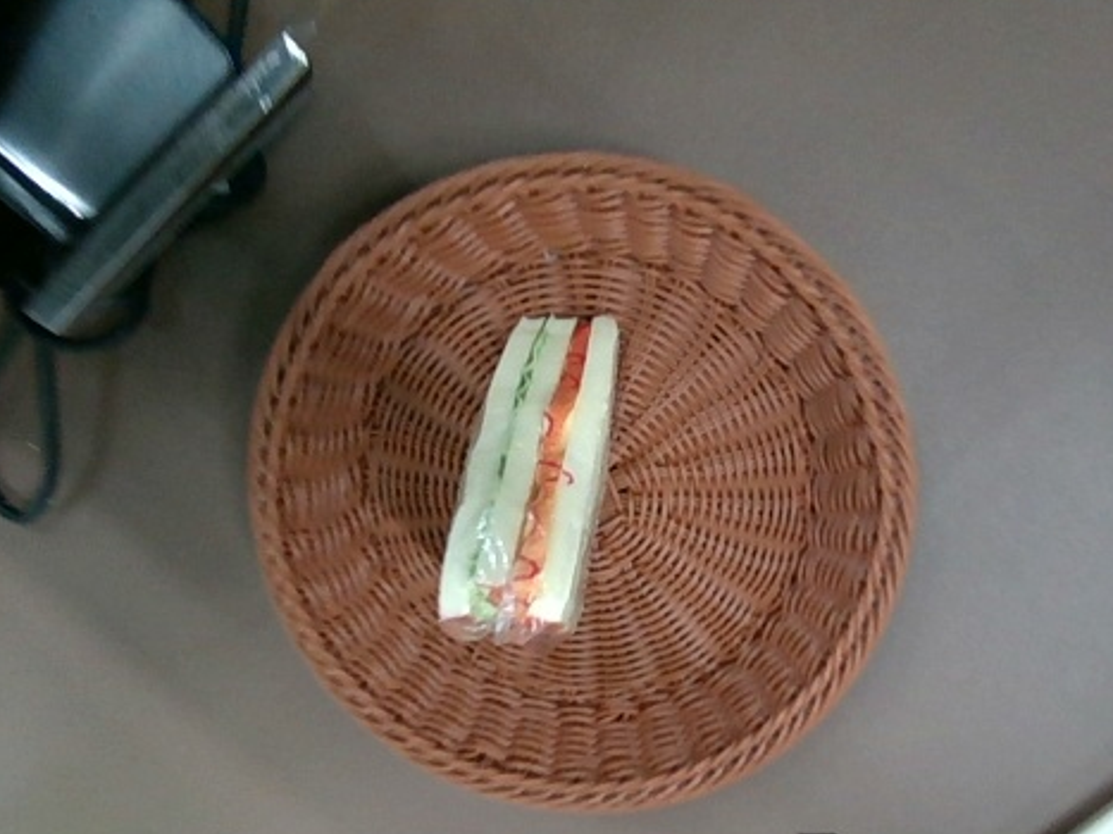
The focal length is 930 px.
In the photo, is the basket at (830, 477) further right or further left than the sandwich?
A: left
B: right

B

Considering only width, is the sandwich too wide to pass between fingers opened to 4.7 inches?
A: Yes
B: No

B

